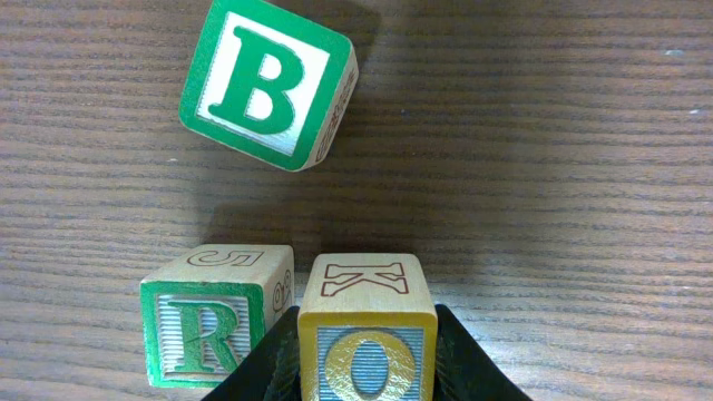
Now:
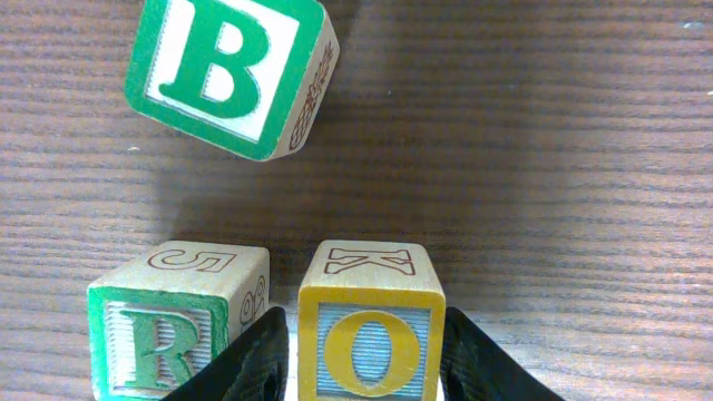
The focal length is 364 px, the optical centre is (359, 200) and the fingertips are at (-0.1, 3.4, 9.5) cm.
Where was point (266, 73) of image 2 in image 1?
[301, 96]
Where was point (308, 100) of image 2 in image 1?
[333, 119]
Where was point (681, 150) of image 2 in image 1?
[667, 163]
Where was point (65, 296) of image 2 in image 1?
[105, 294]
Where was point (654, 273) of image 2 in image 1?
[646, 276]
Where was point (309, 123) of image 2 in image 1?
[331, 137]
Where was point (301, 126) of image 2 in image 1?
[325, 140]
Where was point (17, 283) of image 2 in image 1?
[62, 281]
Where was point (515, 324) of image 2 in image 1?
[517, 323]
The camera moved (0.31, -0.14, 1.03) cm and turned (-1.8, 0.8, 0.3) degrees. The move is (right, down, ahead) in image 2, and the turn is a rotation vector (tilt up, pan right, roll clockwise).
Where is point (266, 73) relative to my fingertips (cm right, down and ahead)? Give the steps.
Same point in image 1: (301, 96)
Lens distortion: small
With the camera's turn undone = (301, 96) rotated by (1.8, -0.8, -0.3) degrees = (295, 84)
Disparity in x = 295 - 266 = 29 px
Pixels from centre = 295 - 359 = -64 px
Depth = (focal length · move right - pixels from centre · move ahead) / disparity = (364 · 0.31 - (-64) · 1.03) / 29 = (112.84 - (-65.92)) / 29 = 178.76 / 29 = 6.2 cm
Right of the camera = (x - centre x) · depth / focal length = (266 - 359) · 6.2 / 364 = -1.6 cm
Down from the camera = (y - centre y) · depth / focal length = (73 - 200) · 6.2 / 364 = -2.2 cm
Offset = (right, down, depth) - fingertips = (-1.6, -2.2, 6.2) - (-0.1, 3.4, 9.5) = (-1.5, -5.6, -3.3) cm
Between the fingers? no
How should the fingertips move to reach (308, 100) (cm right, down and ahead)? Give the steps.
Same point in image 1: (333, 119)
Lens distortion: small
With the camera's turn undone = (333, 119) rotated by (1.8, -0.8, -0.3) degrees = (327, 107)
Disparity in x = 327 - 308 = 19 px
Pixels from centre = 327 - 359 = -32 px
Depth = (focal length · move right - pixels from centre · move ahead) / disparity = (364 · 0.31 - (-32) · 1.03) / 19 = (112.84 - (-32.96)) / 19 = 145.8 / 19 = 7.7 cm
Right of the camera = (x - centre x) · depth / focal length = (308 - 359) · 7.7 / 364 = -1.1 cm
Down from the camera = (y - centre y) · depth / focal length = (100 - 200) · 7.7 / 364 = -2.1 cm
Offset = (right, down, depth) - fingertips = (-1.1, -2.1, 7.7) - (-0.1, 3.4, 9.5) = (-1.0, -5.5, -1.8) cm
Between the fingers? no
